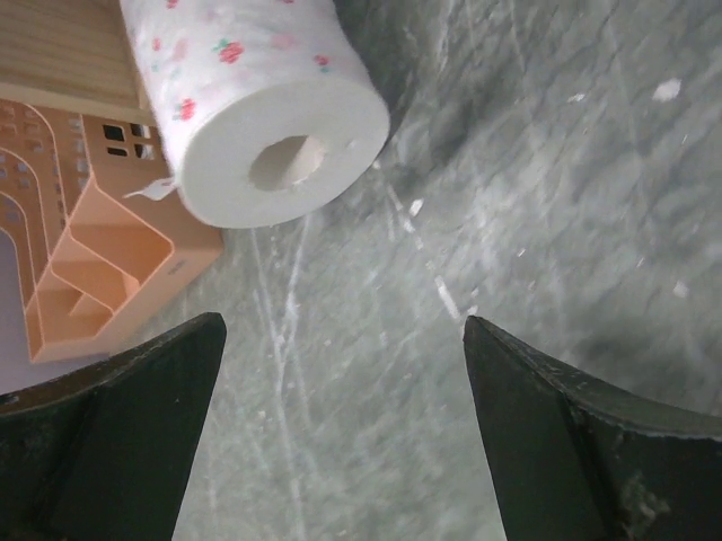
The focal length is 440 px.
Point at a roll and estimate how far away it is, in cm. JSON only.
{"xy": [272, 115], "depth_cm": 18.1}
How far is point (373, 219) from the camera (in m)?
0.25
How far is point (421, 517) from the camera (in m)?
0.23
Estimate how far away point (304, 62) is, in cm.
17.4
